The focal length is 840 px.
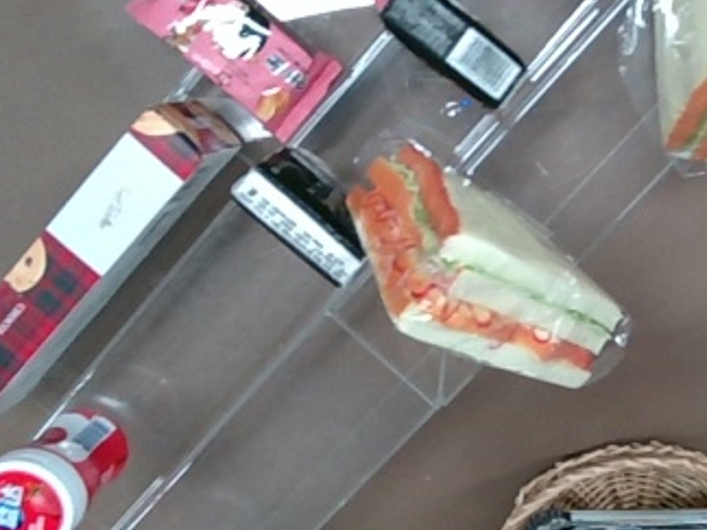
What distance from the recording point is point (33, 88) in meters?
0.60

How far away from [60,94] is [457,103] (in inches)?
10.40

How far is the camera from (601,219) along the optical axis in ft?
1.83

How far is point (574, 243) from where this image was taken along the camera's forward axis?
0.56 m

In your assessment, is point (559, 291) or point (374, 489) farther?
point (374, 489)

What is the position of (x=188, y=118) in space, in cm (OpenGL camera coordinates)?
(-9.2, 8.3, -51.0)

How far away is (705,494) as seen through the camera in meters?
0.56

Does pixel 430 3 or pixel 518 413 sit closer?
pixel 430 3

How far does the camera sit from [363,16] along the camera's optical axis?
1.826ft

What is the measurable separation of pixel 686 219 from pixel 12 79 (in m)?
0.46

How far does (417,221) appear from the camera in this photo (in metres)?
0.35

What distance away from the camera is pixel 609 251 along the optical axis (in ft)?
1.84

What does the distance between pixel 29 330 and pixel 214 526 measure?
22.0cm

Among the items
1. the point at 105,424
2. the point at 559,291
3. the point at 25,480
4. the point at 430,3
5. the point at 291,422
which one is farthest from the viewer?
the point at 291,422

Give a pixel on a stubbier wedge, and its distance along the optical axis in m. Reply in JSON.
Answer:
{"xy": [476, 267], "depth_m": 0.327}

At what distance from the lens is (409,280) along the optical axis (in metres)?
0.34

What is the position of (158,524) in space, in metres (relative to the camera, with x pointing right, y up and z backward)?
(-0.145, -0.196, -0.650)

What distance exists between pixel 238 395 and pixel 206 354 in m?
0.04
